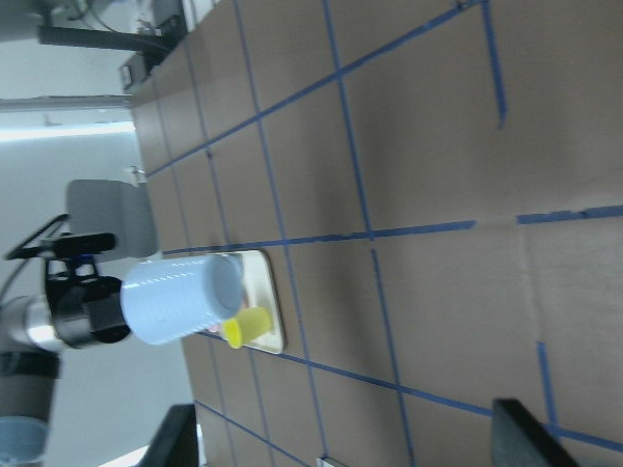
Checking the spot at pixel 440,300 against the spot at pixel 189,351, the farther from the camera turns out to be the spot at pixel 189,351.
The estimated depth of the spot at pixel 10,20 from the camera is 3.6 ft.
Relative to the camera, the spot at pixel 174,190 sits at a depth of 4.3 ft.
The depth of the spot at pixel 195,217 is 4.0 ft.
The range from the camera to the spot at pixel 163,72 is 4.0 ft.
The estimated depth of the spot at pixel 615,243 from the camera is 1.5 ft.
